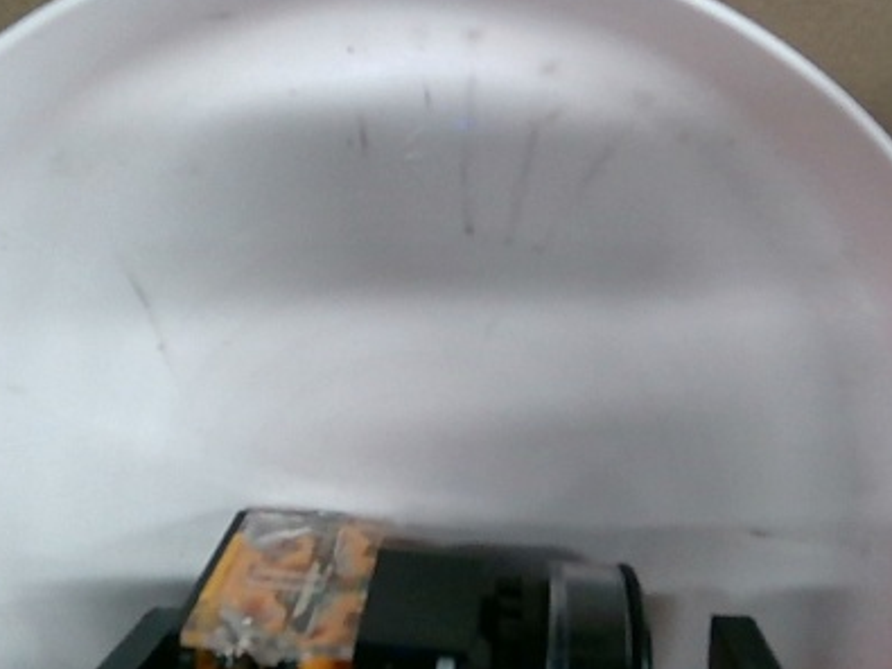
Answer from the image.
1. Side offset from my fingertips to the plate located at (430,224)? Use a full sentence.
I need to move sideways to line up with the plate, and the move is 0.3 cm to the left.
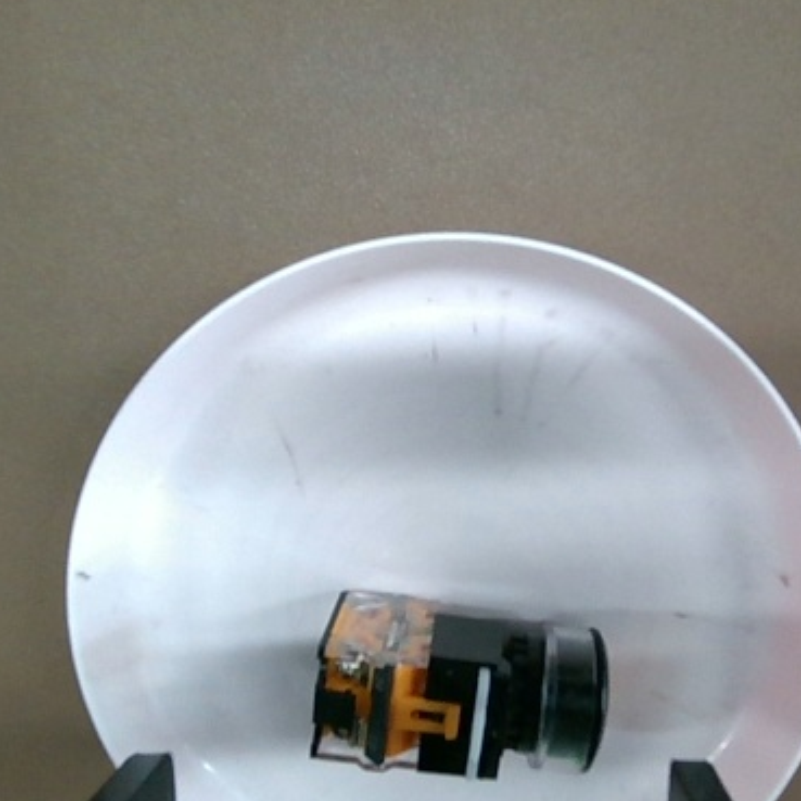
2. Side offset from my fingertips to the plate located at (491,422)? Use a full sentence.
I need to move sideways to line up with the plate, and the move is 1.3 cm to the right.
